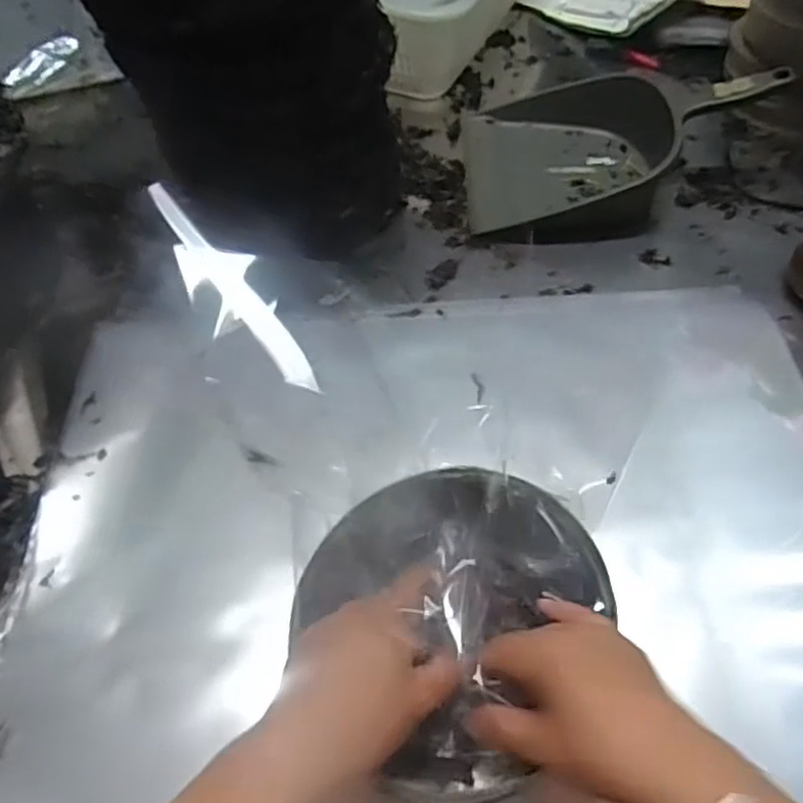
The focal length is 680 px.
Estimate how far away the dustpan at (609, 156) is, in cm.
74.6
